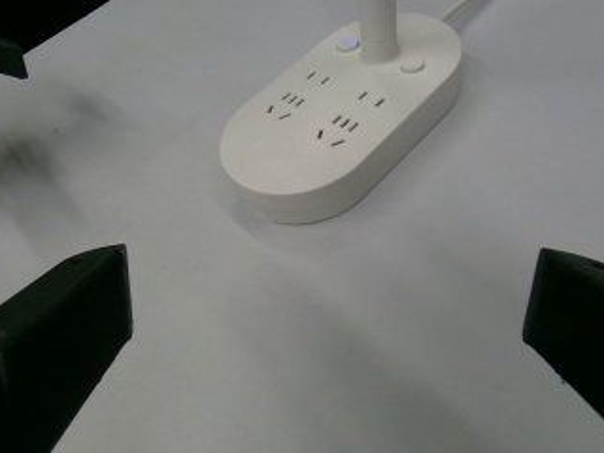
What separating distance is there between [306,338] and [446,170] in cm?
12.7

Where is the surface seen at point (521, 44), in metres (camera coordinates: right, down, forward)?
(0.153, -0.127, 0.290)

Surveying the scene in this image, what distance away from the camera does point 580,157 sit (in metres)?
0.23

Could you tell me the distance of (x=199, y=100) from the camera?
339mm

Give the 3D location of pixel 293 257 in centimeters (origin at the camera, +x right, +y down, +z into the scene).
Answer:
(-0.5, 1.8, 23.5)

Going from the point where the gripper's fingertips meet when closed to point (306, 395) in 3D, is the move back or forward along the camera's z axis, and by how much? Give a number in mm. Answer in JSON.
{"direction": "forward", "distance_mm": 79}

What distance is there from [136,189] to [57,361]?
0.817 feet

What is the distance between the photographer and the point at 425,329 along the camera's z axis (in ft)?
0.65

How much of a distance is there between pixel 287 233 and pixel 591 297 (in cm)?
17.9

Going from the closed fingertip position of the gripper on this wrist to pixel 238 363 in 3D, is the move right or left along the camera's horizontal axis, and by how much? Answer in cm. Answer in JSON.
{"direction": "left", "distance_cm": 3.6}

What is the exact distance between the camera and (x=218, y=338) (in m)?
0.22

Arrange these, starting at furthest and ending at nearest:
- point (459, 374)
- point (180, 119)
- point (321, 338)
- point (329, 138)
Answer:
1. point (180, 119)
2. point (329, 138)
3. point (321, 338)
4. point (459, 374)

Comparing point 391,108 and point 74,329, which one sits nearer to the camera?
point 74,329

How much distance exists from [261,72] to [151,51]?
14.0 centimetres

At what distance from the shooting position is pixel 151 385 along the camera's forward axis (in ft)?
0.69

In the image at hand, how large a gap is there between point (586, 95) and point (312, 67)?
16.8cm

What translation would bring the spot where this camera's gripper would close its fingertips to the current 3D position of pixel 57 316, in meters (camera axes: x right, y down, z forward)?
(-0.044, 0.008, -0.047)

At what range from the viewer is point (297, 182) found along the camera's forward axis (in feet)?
0.74

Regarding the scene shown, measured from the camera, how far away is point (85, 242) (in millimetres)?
278

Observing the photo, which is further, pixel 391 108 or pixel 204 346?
pixel 391 108

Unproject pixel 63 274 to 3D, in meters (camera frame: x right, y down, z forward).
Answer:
(-0.045, 0.009, 0.076)

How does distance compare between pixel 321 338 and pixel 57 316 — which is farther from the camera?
pixel 321 338

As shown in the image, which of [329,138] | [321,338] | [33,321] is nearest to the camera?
[33,321]

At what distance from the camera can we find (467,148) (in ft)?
0.82

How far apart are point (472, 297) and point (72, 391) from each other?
0.18 m

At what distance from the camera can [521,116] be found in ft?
0.84

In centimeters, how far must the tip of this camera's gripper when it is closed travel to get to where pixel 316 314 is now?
10.8
